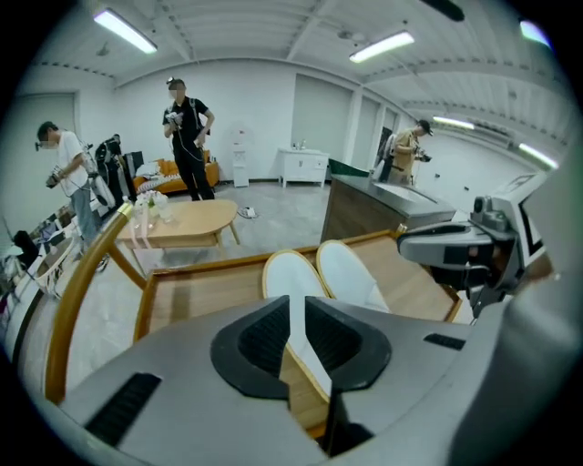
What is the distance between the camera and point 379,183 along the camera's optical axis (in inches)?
28.21

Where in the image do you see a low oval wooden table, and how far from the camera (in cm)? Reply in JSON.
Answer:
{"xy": [186, 222], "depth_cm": 73.8}

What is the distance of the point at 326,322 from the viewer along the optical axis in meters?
0.077

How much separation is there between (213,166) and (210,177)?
299 mm

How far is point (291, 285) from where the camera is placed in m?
0.226

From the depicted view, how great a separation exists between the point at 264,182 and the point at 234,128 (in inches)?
51.38

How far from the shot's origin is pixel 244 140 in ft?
7.469

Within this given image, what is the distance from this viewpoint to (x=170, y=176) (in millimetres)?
1999

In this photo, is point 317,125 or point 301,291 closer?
point 301,291

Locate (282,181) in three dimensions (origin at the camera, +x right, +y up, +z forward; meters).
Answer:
(-0.284, 1.142, 3.035)

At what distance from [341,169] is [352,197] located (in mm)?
2646

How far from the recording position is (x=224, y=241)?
1298 millimetres

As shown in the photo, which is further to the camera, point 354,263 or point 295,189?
point 295,189

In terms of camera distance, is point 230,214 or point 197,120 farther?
point 197,120

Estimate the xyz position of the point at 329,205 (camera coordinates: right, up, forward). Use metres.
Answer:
(0.204, 0.158, 0.808)

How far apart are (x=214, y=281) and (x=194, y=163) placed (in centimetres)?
169.0

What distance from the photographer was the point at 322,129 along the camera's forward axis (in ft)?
9.187

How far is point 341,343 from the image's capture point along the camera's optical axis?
0.067 m
